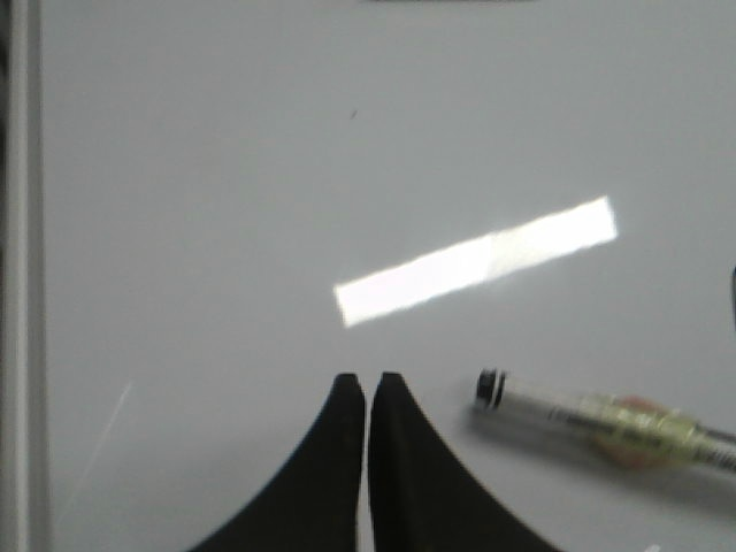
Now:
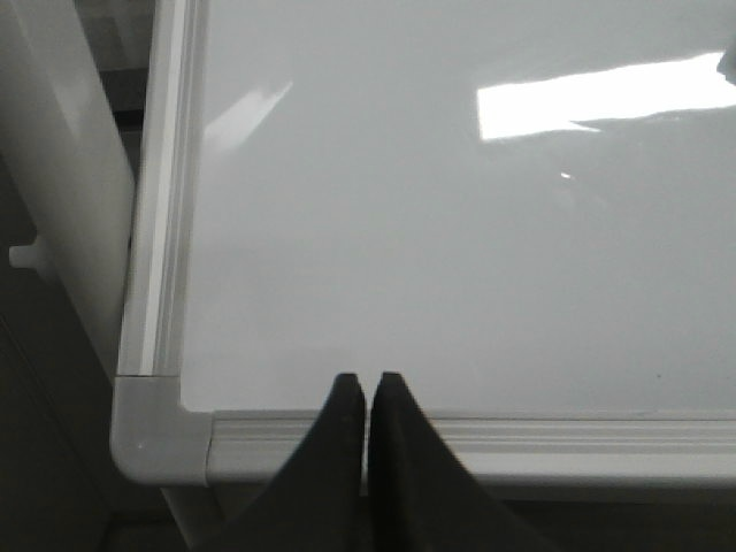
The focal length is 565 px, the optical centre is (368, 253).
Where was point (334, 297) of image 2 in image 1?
out of view
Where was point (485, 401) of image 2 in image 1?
out of view
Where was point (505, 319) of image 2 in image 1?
out of view
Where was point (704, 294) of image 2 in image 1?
out of view
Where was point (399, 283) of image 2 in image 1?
out of view
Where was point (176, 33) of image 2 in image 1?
[18, 501]
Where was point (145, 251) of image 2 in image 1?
out of view
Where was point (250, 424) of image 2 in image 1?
out of view
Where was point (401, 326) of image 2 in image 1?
out of view
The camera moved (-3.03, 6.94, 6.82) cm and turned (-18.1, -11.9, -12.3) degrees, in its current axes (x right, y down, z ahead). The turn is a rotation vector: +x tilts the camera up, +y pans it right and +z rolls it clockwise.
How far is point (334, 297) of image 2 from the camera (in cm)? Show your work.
Same point in image 1: out of view, so can't triangulate
Depth by eye: about 17.6 cm
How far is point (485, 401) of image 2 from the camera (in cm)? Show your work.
Same point in image 1: out of view, so can't triangulate
Depth by eye: about 16.3 cm
